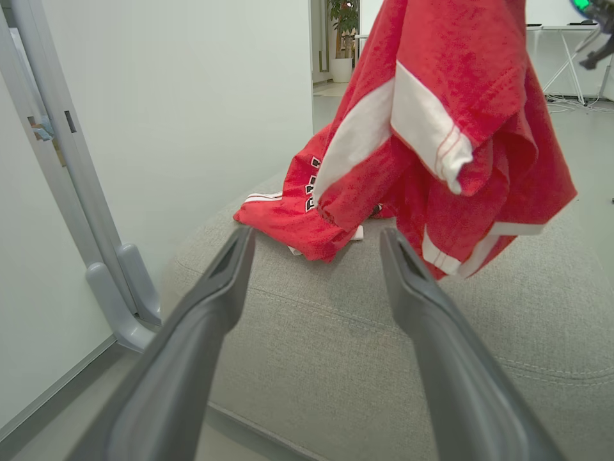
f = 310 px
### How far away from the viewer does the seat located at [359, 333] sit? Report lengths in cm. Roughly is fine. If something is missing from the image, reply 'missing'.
roughly 30 cm

